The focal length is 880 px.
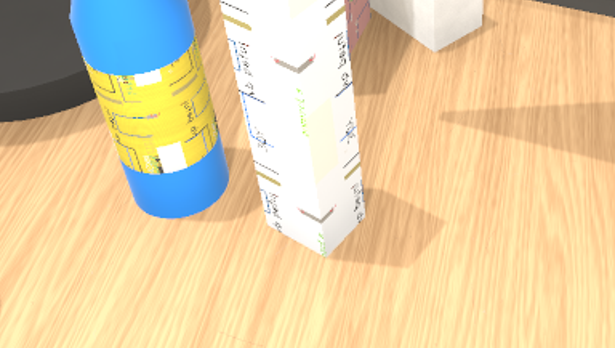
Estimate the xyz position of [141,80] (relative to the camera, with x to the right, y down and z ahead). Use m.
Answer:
(-0.087, -0.050, 0.482)

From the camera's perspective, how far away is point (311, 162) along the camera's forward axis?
0.468 metres

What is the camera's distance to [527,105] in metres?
0.595

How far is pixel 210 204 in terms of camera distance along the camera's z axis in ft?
1.852

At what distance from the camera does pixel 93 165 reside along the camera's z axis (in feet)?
1.974

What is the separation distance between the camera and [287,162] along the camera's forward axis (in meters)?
0.484

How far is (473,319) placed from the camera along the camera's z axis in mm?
484

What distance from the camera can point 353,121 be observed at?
483 mm

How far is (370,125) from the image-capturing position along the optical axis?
0.598m

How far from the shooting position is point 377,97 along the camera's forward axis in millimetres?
618
